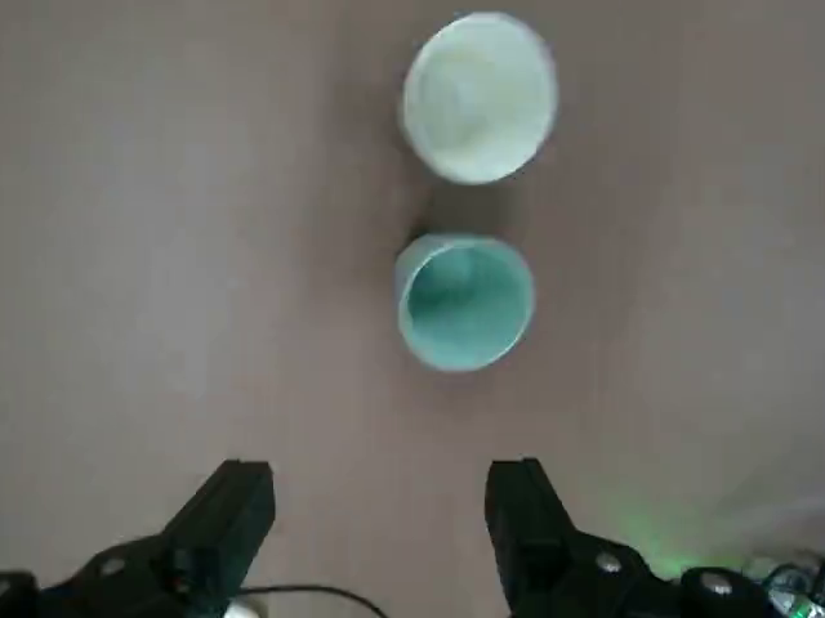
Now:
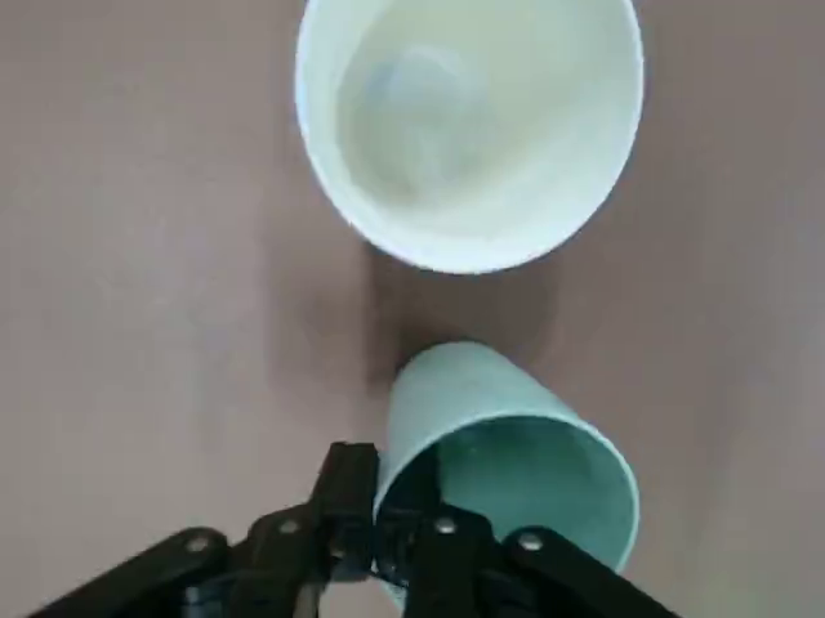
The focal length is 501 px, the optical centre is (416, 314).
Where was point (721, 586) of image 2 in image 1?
[603, 422]
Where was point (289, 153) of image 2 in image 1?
[364, 120]
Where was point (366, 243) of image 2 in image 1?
[403, 177]
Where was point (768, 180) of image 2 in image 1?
[638, 160]
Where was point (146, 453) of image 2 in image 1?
[258, 298]
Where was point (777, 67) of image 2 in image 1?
[643, 94]
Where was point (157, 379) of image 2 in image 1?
[271, 250]
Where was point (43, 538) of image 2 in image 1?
[188, 349]
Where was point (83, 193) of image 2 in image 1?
[244, 133]
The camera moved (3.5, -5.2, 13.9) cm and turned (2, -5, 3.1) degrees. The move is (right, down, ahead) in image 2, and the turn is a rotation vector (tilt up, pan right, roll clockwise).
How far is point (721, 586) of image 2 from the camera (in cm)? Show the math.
In image 1: (603, 422)
Lens distortion: small
Corrected for the turn = (603, 422) rotated by (-2, 5, -3.1) degrees = (663, 433)
Shift in y = 433 - 586 = -153 px
Pixels from centre = 433 - 314 = 119 px
Depth = (focal length × move down - pixels from centre × move ahead) / shift = (501 × (-5.2) - 119 × 13.9) / (-153) = (-2605.2 - 1654.1) / (-153) = -4259.3 / (-153) = 27.8 cm
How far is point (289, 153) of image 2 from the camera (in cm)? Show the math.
In image 1: (364, 120)
Lens distortion: small
Corrected for the turn = (364, 120) rotated by (-2, 5, -3.1) degrees = (399, 143)
Shift in x = 399 - 289 = 110 px
Pixels from centre = 399 - 416 = -17 px
Depth = (focal length × move right - pixels from centre × move ahead) / shift = (501 × 3.5 - (-17) × 13.9) / 110 = (1753.5 - (-236.3)) / 110 = 1989.8 / 110 = 18.1 cm
